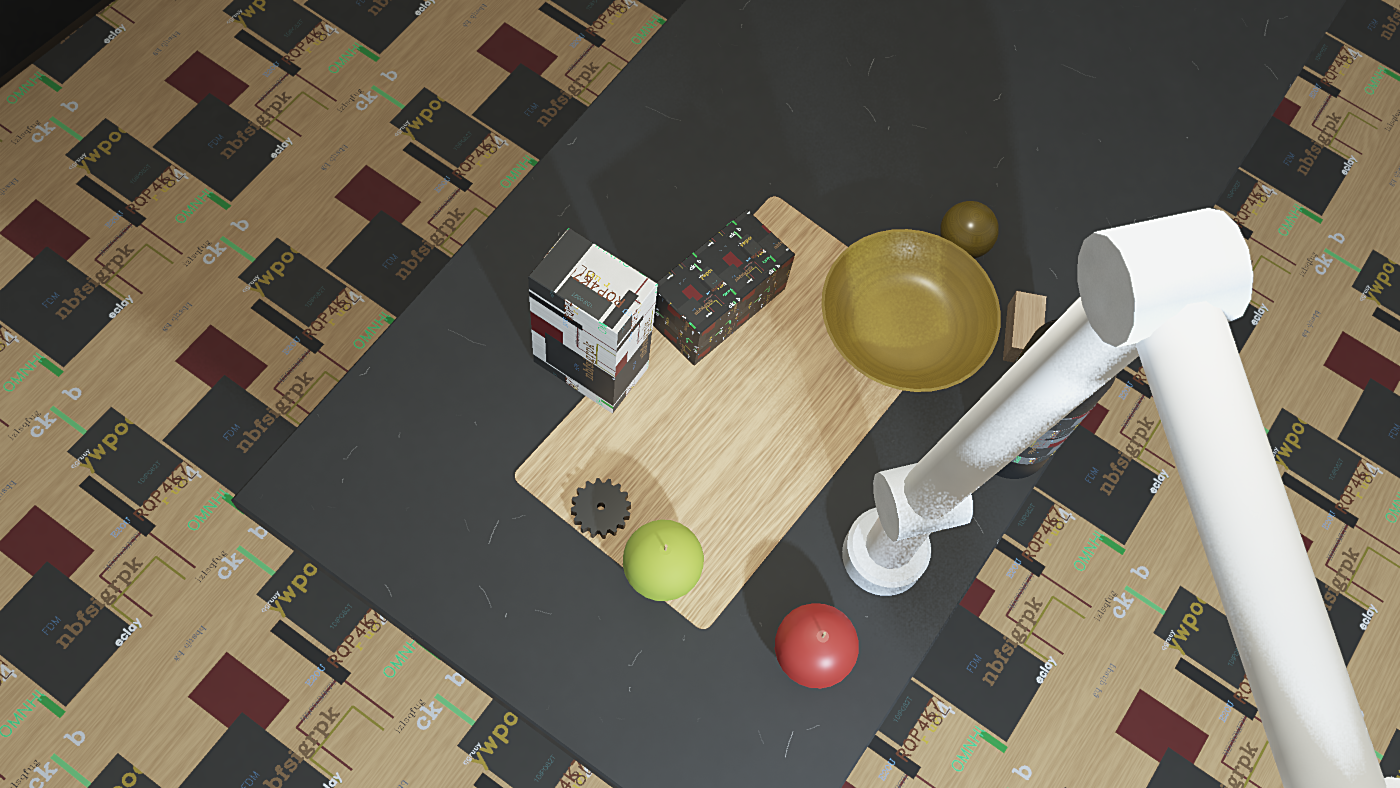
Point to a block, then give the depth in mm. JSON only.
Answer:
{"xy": [1022, 322], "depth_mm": 1362}

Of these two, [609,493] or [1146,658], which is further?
[1146,658]

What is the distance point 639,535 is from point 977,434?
0.38m

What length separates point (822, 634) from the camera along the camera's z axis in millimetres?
1184

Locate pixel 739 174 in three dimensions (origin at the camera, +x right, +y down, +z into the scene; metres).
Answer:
(0.040, -0.222, 1.438)

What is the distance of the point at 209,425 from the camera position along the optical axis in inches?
76.53

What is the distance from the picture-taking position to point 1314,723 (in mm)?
658

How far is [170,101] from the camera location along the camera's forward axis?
2.14 m

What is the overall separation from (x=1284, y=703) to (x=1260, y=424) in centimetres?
13.1

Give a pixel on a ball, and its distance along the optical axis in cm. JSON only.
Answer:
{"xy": [970, 227], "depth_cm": 137.3}

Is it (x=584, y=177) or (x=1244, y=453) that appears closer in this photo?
(x=1244, y=453)

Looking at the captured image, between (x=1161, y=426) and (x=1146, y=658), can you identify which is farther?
(x=1161, y=426)

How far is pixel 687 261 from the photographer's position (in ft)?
4.30

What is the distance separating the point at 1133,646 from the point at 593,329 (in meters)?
1.07

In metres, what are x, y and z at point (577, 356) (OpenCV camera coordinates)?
(-0.108, -0.033, 1.258)

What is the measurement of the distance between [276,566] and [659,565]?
85.5cm

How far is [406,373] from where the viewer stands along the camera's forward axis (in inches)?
52.13

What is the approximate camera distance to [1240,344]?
2122mm

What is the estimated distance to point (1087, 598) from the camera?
76.65 inches
